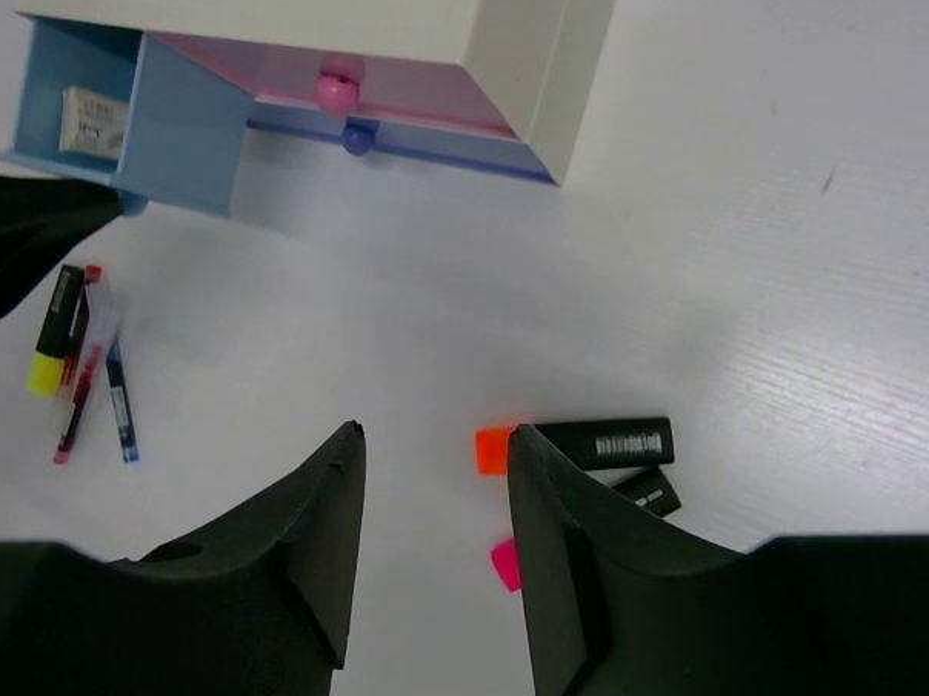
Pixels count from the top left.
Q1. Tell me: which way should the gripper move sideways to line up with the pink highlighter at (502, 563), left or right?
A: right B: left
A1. A

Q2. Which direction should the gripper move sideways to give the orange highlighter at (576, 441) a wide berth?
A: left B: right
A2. A

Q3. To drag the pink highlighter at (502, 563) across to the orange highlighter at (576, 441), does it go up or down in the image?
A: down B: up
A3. B

